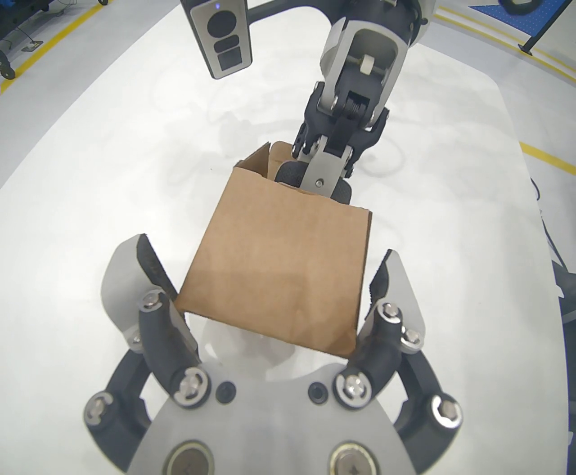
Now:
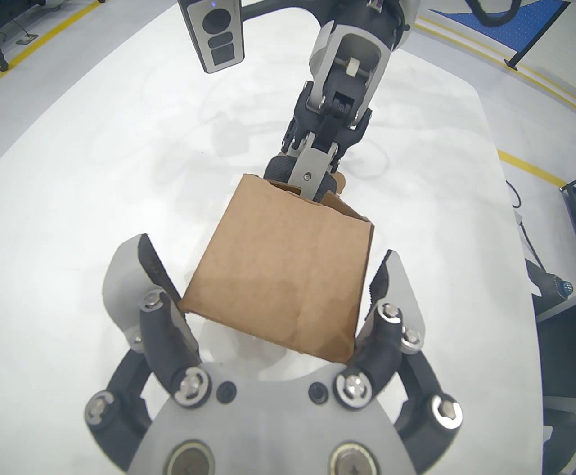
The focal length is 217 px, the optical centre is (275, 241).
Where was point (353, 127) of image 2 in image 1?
[368, 128]
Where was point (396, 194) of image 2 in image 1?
[413, 195]
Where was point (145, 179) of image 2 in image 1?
[154, 184]
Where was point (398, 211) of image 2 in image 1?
[415, 213]
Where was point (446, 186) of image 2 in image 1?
[466, 185]
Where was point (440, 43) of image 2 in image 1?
[455, 33]
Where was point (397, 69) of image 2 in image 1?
[413, 64]
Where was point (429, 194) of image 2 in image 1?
[449, 194]
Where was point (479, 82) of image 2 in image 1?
[497, 73]
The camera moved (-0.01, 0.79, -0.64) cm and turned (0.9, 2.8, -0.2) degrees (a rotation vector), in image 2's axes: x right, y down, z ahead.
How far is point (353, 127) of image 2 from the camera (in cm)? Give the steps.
Same point in image 1: (368, 128)
Lens distortion: small
Corrected for the turn = (368, 128) rotated by (-0.9, -2.8, 0.2) degrees = (355, 135)
Disparity in y = 135 - 127 = 8 px, too small to triangulate
Depth: about 13.7 cm
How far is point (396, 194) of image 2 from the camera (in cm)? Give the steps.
Same point in image 1: (413, 195)
Lens distortion: small
Corrected for the turn = (413, 195) rotated by (-0.9, -2.8, 0.2) degrees = (398, 200)
Disparity in y = 200 - 194 = 6 px, too small to triangulate
Depth: about 24.8 cm
